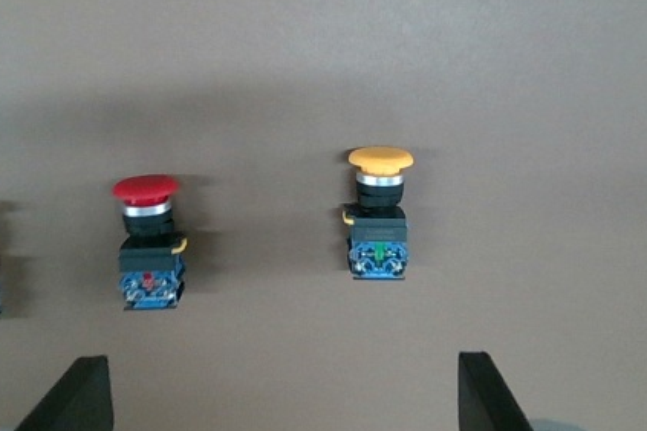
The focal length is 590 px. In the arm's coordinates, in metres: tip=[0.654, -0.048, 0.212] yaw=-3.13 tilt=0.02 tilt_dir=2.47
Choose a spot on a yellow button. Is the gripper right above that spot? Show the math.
Yellow button: pixel (375, 161)
Where the gripper would land: (298, 198)
Gap right in the image ~ 0.046 m
Gap up in the image ~ 0.027 m
Image right, in the arm's axes = (cos(yaw), sin(yaw)) = (cos(-3.13), sin(-3.13)) = (-1.000, -0.012)
Image up, in the arm's axes = (-sin(yaw), cos(yaw)) = (0.012, -1.000)
Move = gap right * image right + gap up * image up = 0.046 * (-1.000, -0.012) + 0.027 * (0.012, -1.000) = (-0.046, -0.028) m
Goal = tip + move = (0.654, -0.048) + (-0.046, -0.028) = (0.608, -0.076) m
Distance to move = sqrt((-0.046)**2 + (-0.028)**2) = 0.054 m
Lined up (within 0.02 m)? 0.054 >= 0.02, so no
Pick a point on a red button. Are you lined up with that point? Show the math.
Red button: pixel (141, 191)
Where the gripper would land: (298, 198)
Gap right in the image ~ -0.093 m
Gap up in the image ~ 0.012 m
Image right, in the arm's axes = (cos(yaw), sin(yaw)) = (cos(-3.13), sin(-3.13)) = (-1.000, -0.012)
Image up, in the arm's axes = (-sin(yaw), cos(yaw)) = (0.012, -1.000)
Move = gap right * image right + gap up * image up = -0.093 * (-1.000, -0.012) + 0.012 * (0.012, -1.000) = (0.093, -0.011) m
Goal = tip + move = (0.654, -0.048) + (0.093, -0.011) = (0.747, -0.059) m
Distance to move = sqrt(0.093**2 + (-0.011)**2) = 0.094 m
Lined up (within 0.02 m)? 0.094 >= 0.02, so no
